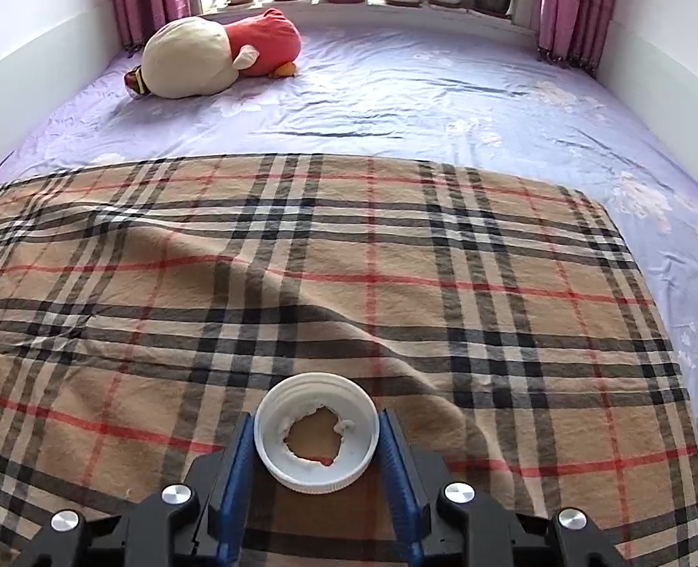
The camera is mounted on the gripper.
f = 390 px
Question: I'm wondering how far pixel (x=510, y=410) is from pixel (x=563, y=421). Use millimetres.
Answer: 25

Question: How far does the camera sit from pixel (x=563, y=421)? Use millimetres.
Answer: 127

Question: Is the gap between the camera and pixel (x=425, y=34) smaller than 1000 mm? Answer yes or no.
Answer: no

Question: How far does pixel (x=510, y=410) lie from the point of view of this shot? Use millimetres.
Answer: 131

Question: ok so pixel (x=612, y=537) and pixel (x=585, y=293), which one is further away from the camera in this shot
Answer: pixel (x=585, y=293)

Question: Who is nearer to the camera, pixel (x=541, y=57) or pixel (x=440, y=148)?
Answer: pixel (x=440, y=148)

